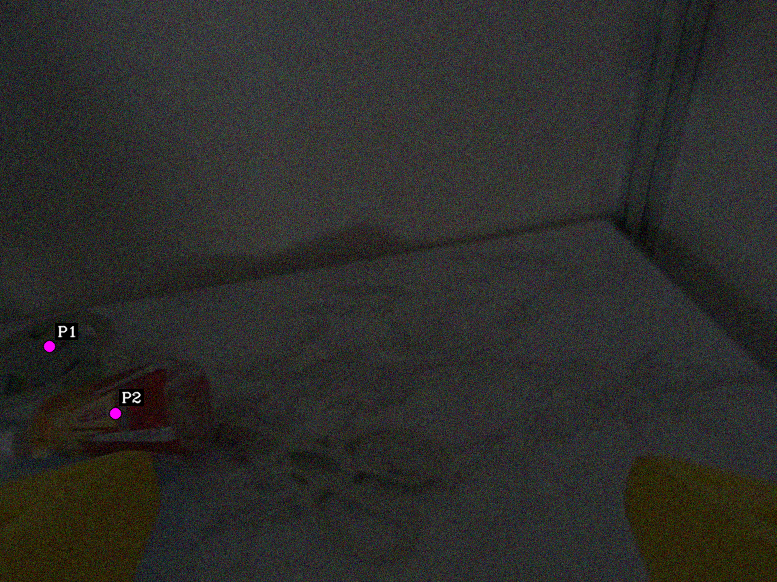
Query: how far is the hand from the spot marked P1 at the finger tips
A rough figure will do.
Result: 40 cm away.
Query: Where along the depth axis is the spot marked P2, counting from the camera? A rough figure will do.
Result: It's roughly 28 cm from the lens.
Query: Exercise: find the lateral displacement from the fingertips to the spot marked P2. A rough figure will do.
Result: Around 16 cm left.
